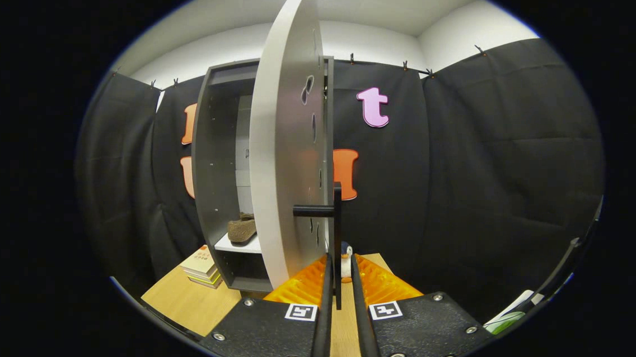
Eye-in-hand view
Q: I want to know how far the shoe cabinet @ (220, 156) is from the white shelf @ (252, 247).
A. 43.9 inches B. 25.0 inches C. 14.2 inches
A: C
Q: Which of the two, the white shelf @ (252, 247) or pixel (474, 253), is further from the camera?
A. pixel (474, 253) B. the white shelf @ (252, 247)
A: A
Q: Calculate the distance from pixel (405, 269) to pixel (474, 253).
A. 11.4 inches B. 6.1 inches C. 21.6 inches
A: C
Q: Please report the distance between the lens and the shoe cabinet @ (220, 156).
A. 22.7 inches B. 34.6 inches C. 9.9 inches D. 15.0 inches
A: A
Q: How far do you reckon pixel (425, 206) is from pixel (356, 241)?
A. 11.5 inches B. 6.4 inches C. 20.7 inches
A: C
